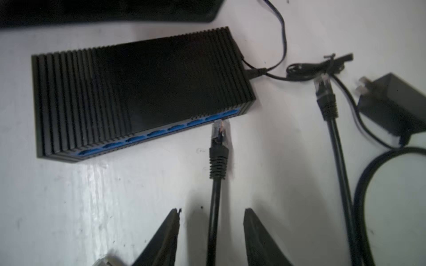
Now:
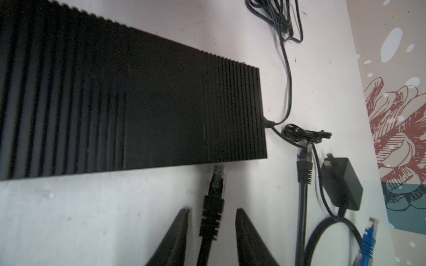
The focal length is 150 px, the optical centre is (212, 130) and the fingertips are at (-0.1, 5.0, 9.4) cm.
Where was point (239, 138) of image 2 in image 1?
[221, 90]
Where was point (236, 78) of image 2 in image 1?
[207, 43]
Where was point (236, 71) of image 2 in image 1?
[205, 38]
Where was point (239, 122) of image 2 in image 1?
[219, 77]
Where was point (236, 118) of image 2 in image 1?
[214, 75]
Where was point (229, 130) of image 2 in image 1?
[211, 86]
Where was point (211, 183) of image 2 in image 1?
[212, 137]
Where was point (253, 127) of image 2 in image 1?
[233, 77]
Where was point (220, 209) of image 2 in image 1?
[222, 153]
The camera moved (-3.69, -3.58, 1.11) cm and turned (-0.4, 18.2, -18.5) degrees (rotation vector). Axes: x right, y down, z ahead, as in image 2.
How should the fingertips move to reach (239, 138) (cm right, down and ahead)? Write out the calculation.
In image 1: (221, 90)
Lens distortion: small
With the camera's turn undone = (221, 90) rotated by (0.4, -18.2, 18.5) degrees = (186, 85)
Parallax in x = 186 - 239 = -53 px
Pixels from centre = 186 - 212 = -26 px
Depth = (focal length × move right - pixels from centre × move ahead) / parallax = (150 × (-3.69) - (-26) × 1.11) / (-53) = (-553.5 - (-28.86)) / (-53) = -524.64 / (-53) = 9.9 cm
Right of the camera = (x - centre x) × depth / focal length = (239 - 212) × 9.9 / 150 = 1.8 cm
Down from the camera = (y - centre y) × depth / focal length = (138 - 130) × 9.9 / 150 = 0.5 cm
Offset = (right, down, depth) - fingertips = (1.8, 0.5, 9.9) - (-0.1, 5.0, 9.4) = (1.9, -4.5, 0.5) cm
If I closed now, would that point be between the fingertips? no
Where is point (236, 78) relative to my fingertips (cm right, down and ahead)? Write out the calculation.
In image 1: (207, 43)
Lens distortion: small
With the camera's turn undone = (207, 43) rotated by (0.4, -18.2, 18.5) degrees = (188, 34)
Parallax in x = 188 - 236 = -48 px
Pixels from centre = 188 - 212 = -24 px
Depth = (focal length × move right - pixels from centre × move ahead) / parallax = (150 × (-3.69) - (-24) × 1.11) / (-48) = (-553.5 - (-26.64)) / (-48) = -526.86 / (-48) = 11.0 cm
Right of the camera ≈ 1.8 cm
Down from the camera ≈ -3.6 cm
Offset = (right, down, depth) - fingertips = (1.8, -3.6, 11.0) - (-0.1, 5.0, 9.4) = (1.9, -8.6, 1.6) cm
If I closed now, would that point be between the fingertips? no
